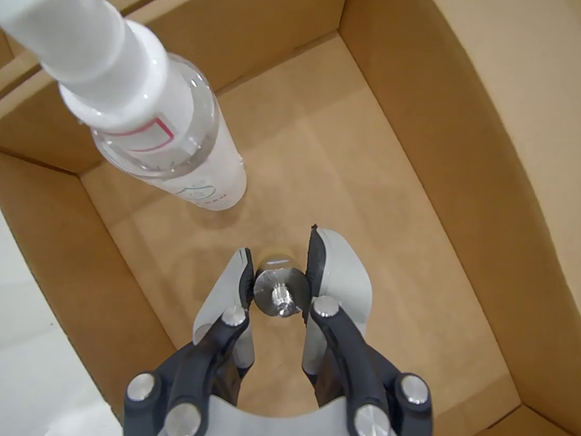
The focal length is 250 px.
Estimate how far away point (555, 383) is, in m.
0.140
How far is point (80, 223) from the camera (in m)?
0.146
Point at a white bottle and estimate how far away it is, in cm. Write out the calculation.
Pixel: (151, 112)
Endpoints: (82, 121), (167, 53)
Size in pixels = √((167 - 82)² + (121 - 53)²) = 109 px
Actual size ≈ 2.6 cm
Depth = focal length × actual size / size in pixels = 250 × 2.6 / 109 = 6.0 cm
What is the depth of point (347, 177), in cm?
16.9
